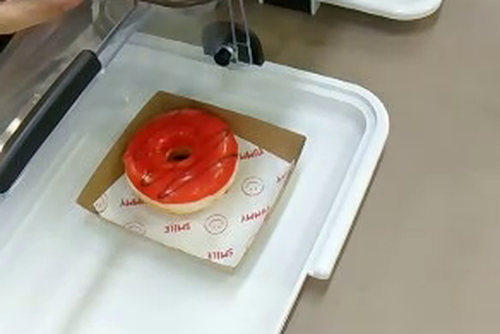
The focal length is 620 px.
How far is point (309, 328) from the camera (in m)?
0.434
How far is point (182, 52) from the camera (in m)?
0.578
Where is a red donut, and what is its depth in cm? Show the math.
Position in the image: (180, 160)
Endpoints: (143, 198), (222, 119)
Size in the image = √((222 - 143)² + (198 - 119)²) = 112 px
Physical size ≈ 9.2 cm
Distance = focal length × physical size / size in the image = 620 × 9.2 / 112 = 50.9 cm
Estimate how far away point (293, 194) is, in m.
0.489
